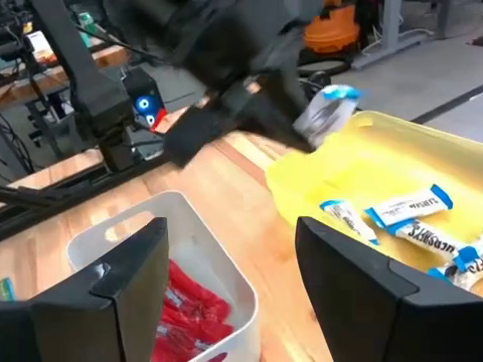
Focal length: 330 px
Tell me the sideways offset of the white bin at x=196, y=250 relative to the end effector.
2.6 cm to the left
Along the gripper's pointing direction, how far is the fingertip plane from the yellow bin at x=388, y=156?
32.9 cm
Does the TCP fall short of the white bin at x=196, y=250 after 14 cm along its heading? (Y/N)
Y
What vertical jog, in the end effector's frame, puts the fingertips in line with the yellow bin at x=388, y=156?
7.2 cm down
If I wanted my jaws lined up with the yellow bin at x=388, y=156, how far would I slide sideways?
23.3 cm to the right
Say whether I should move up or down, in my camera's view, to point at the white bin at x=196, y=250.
down
